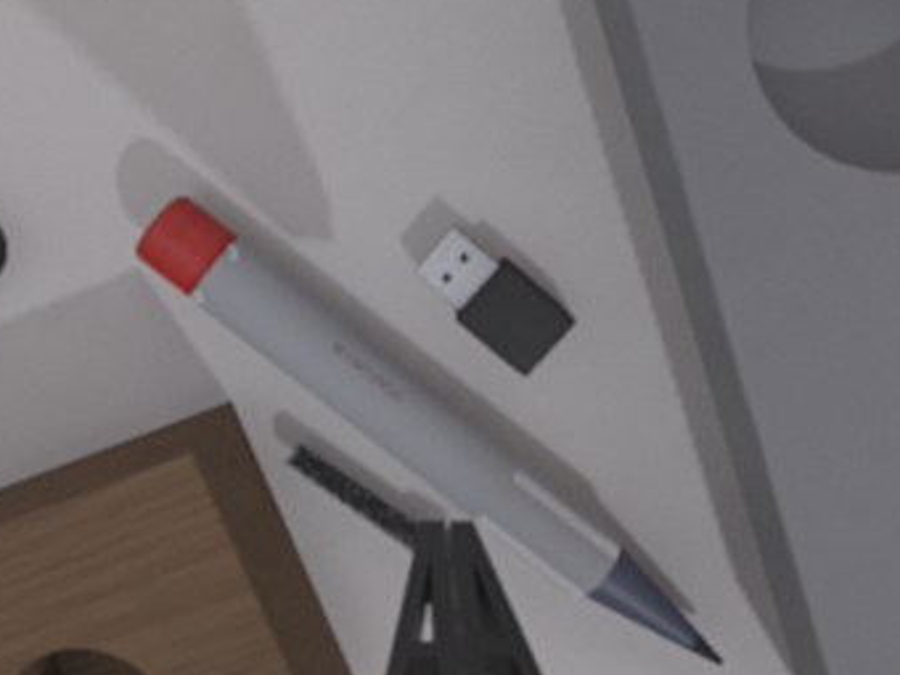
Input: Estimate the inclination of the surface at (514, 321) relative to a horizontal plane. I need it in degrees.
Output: Roughly 0°.
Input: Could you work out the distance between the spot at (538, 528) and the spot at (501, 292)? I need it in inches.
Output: Roughly 1.8 inches.
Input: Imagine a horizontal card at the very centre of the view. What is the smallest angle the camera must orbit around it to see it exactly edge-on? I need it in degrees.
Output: Roughly 77°.
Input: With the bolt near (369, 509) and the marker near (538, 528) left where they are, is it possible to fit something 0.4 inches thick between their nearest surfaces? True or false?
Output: False.
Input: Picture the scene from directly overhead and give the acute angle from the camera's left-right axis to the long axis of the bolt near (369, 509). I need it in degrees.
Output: Roughly 36°.
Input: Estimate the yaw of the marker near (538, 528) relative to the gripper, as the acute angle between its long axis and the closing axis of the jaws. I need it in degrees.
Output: Roughly 39°.
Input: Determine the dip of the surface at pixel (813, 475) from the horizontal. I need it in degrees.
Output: Roughly 0°.
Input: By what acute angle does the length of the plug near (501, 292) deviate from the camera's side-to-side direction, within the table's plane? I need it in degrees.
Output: Roughly 41°.
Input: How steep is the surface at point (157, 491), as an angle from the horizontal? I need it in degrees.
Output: Roughly 0°.
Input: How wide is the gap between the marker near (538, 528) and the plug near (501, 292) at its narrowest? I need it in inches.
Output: Roughly 0.5 inches.
